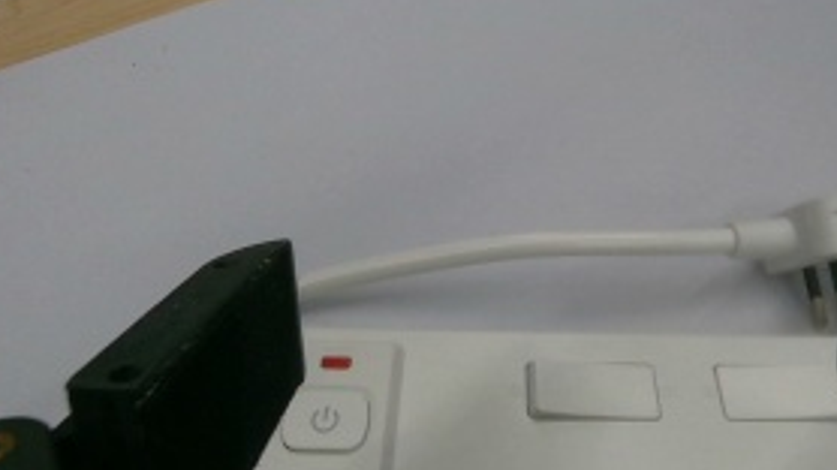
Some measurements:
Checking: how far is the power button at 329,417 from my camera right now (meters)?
about 0.139 meters
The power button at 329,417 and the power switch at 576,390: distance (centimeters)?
about 5.4 centimeters
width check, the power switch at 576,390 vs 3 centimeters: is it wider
nope
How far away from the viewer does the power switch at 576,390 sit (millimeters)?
about 147 millimeters
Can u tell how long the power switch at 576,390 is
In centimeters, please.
about 2.9 centimeters
